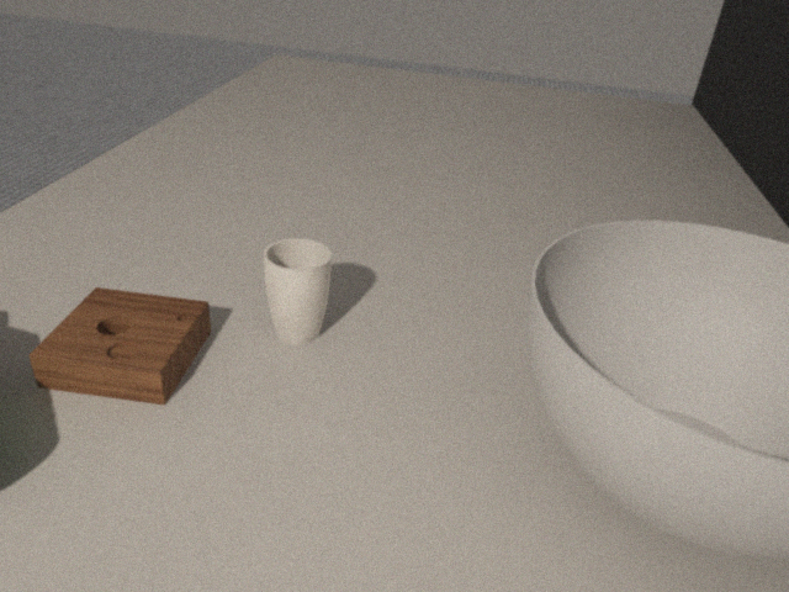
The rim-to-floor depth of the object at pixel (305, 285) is 6 centimeters.
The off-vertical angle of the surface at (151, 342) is 90°.
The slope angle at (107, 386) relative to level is 90°.
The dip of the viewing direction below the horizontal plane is 32°.
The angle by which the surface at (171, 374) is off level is 90°.
